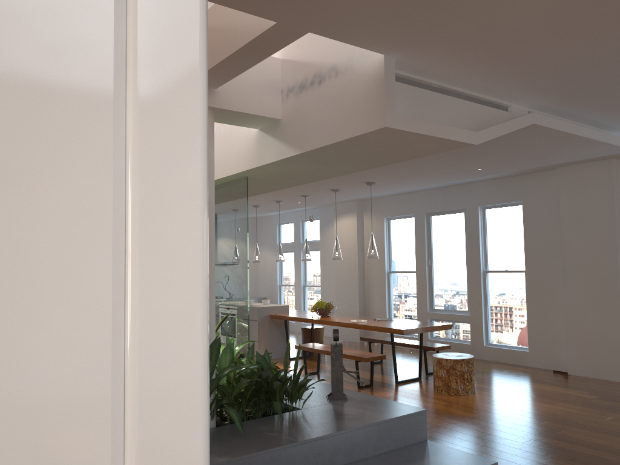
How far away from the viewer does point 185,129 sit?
0.63 ft

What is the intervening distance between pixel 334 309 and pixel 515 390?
276 cm

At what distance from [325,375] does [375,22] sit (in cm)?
531

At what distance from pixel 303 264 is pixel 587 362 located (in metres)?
6.47

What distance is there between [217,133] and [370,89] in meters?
2.09

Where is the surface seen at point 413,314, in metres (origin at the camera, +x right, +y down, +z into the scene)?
(1.81, 1.44, 9.39)

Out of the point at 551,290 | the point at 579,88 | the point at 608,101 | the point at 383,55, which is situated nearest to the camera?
the point at 383,55

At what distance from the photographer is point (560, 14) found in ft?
9.01

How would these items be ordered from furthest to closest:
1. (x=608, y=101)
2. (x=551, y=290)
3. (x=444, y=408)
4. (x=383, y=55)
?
(x=551, y=290), (x=444, y=408), (x=608, y=101), (x=383, y=55)

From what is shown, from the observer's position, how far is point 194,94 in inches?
7.7

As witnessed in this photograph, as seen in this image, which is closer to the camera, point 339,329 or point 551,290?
point 551,290

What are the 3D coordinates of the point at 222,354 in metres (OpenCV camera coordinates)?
(-0.64, 0.89, 3.92)

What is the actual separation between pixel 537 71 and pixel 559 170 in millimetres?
3999

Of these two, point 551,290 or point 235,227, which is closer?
point 235,227

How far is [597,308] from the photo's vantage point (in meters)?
6.69

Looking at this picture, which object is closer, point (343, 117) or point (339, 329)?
point (343, 117)

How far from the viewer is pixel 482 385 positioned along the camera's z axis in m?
6.40

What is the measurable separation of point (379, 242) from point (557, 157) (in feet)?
15.5

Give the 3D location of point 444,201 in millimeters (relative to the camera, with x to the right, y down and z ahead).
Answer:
(2210, -511, 8807)

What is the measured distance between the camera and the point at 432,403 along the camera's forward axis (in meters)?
5.60

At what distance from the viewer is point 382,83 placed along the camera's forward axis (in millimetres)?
3237

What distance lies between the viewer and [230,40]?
3187 mm

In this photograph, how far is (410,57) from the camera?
3275 mm
